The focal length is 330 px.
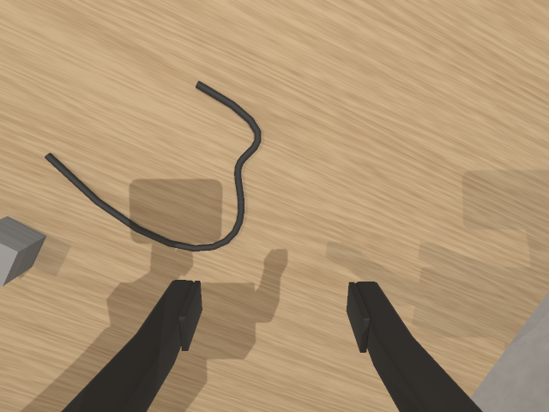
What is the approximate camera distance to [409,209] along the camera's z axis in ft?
0.841

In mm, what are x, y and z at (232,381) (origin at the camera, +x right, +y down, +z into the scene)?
(-37, 157, 297)

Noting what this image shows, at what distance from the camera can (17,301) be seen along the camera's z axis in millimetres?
270

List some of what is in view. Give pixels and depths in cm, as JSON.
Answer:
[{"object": "block", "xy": [17, 248], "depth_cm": 22.8}]

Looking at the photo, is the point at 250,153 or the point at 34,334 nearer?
the point at 250,153

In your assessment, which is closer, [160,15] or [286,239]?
[160,15]

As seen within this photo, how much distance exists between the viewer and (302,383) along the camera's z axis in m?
0.299

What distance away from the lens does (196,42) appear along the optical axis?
0.221m

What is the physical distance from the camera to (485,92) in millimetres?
234

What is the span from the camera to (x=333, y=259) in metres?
0.266

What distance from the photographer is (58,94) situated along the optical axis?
0.748ft

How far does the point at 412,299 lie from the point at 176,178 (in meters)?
0.215

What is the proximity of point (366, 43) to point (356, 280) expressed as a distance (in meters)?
0.177

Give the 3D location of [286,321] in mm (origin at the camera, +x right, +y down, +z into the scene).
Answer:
(11, 98, 281)

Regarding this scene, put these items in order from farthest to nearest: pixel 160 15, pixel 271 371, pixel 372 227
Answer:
pixel 271 371 → pixel 372 227 → pixel 160 15

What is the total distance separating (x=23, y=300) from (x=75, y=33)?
0.210 m

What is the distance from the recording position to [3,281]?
0.232 metres

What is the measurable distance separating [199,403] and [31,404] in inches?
5.92
